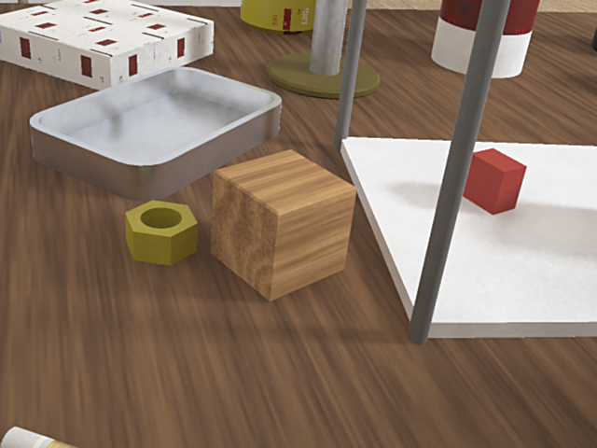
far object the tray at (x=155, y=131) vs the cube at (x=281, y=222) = the tray
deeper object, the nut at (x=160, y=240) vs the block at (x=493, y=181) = the block
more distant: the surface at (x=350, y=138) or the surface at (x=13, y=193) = the surface at (x=350, y=138)
